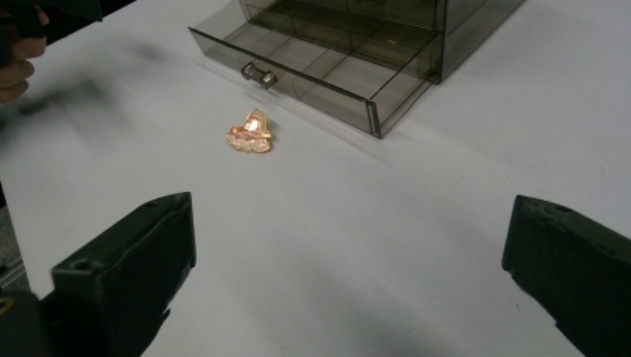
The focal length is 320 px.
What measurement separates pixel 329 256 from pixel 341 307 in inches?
1.03

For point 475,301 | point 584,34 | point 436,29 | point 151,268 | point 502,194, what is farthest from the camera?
point 584,34

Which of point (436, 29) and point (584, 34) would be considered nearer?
point (436, 29)

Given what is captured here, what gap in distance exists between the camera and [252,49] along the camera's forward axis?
1.038ft

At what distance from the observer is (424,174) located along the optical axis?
7.20 inches

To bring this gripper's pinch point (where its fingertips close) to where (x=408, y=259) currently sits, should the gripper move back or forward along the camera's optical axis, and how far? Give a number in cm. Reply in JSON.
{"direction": "forward", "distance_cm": 4.4}

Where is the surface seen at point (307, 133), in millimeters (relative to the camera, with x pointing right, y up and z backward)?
(-5, 32, -227)

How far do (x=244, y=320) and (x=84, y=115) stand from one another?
0.29 m

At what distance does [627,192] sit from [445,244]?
0.282 feet

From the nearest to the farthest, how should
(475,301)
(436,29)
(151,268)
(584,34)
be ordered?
1. (151,268)
2. (475,301)
3. (436,29)
4. (584,34)

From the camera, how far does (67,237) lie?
0.22 metres

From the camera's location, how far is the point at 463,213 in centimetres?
16.3

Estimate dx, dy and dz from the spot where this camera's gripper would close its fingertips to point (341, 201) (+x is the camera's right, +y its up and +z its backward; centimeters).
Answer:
(0.6, -0.7, -7.3)

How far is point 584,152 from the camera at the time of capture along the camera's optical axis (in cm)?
16.7

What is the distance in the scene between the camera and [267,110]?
0.834ft

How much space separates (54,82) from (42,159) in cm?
15.6

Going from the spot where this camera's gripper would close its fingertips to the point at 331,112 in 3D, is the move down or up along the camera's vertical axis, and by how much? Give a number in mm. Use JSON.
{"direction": "up", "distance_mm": 53}

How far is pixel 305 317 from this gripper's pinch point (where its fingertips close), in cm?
7.1

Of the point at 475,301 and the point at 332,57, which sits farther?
the point at 332,57

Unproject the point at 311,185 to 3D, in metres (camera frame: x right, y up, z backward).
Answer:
(-0.002, -0.004, -0.198)

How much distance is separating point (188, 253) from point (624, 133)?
0.22 metres

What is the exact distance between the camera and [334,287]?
0.16 meters

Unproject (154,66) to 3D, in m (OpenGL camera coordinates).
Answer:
(-0.175, 0.122, -0.350)

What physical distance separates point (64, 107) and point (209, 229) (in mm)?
269

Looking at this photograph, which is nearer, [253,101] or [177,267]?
[177,267]

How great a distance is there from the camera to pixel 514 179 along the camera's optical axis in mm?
168

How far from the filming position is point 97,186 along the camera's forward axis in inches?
9.74
